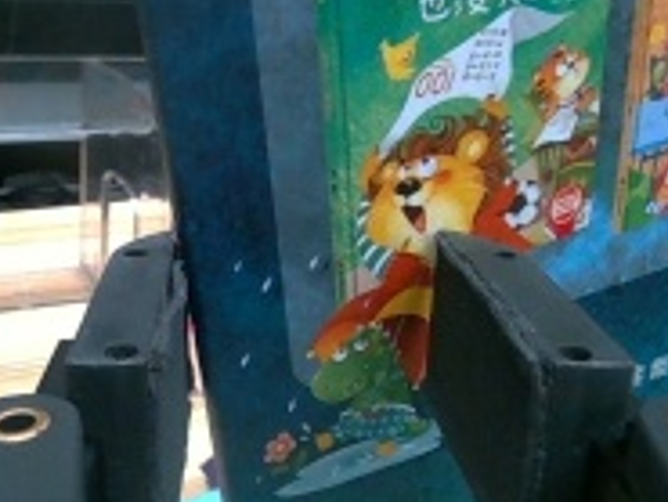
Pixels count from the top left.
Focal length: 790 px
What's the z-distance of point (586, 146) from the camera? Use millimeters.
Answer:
107 mm
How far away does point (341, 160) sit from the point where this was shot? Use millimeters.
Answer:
90 mm
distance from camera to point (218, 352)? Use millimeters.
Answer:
91 mm
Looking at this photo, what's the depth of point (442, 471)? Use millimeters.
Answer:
117 mm
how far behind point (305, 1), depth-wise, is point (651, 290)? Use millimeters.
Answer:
44 mm
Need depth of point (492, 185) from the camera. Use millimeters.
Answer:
102 mm
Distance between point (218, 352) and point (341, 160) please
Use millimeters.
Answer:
26 mm
